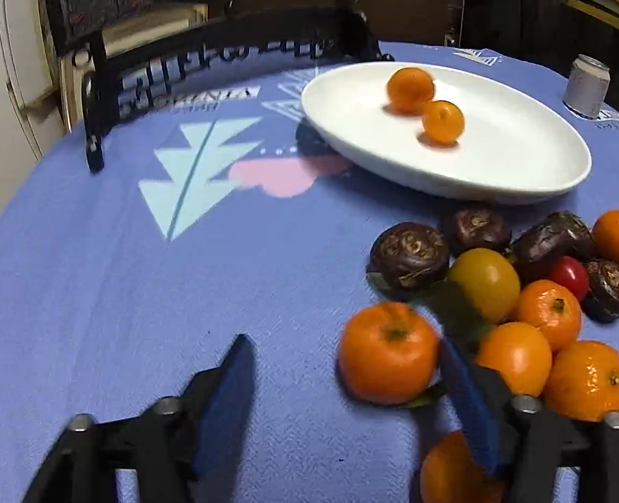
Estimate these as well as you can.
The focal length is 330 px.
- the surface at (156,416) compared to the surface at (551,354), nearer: the surface at (156,416)
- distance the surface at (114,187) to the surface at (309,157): 169 mm
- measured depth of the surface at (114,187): 246 mm
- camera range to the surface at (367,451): 113 mm
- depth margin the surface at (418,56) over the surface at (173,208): 239 mm
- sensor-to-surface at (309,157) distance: 249 mm
